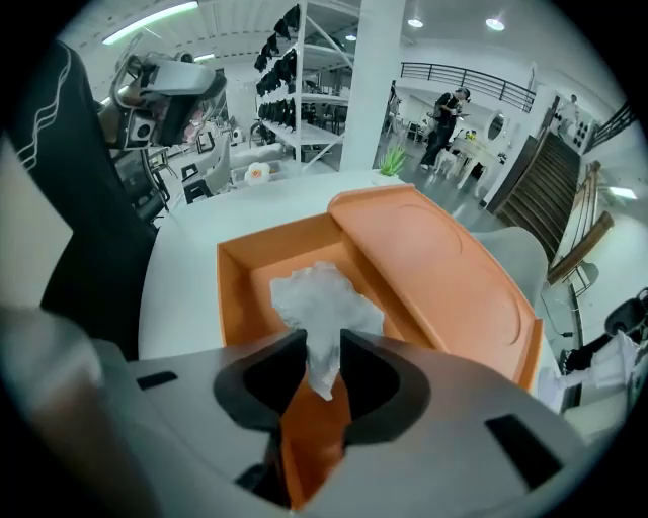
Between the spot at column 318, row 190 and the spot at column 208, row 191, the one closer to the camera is the spot at column 318, row 190.
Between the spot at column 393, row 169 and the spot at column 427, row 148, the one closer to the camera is the spot at column 393, row 169.
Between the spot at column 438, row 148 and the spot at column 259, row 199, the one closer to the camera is the spot at column 259, row 199.
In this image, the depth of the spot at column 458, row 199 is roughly 63.0 inches.
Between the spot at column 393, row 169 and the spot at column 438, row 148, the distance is 112.1 inches.
